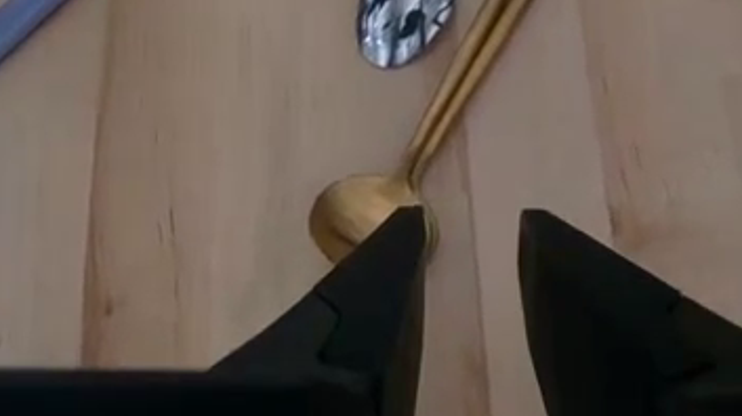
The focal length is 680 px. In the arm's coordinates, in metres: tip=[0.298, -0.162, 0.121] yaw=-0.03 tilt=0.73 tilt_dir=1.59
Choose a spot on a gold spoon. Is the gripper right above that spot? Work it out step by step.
Gold spoon: pixel (465, 59)
Going straight down, the gripper lands at: (468, 328)
Error right in the image: about 0.001 m
Error up in the image: about 0.094 m
Image right, in the arm's axes = (cos(yaw), sin(yaw)) = (cos(-0.03), sin(-0.03)) = (1.000, -0.030)
Image up, in the arm's axes = (-sin(yaw), cos(yaw)) = (0.030, 1.000)
Move = error right * image right + error up * image up = 0.001 * (1.000, -0.030) + 0.094 * (0.030, 1.000) = (0.004, 0.094) m
Target = tip + move = (0.298, -0.162) + (0.004, 0.094) = (0.302, -0.068) m
Length of the move = sqrt(0.004^2 + 0.094^2) = 0.094 m
Lined up (within 0.02 m)? 0.094 >= 0.02, so no
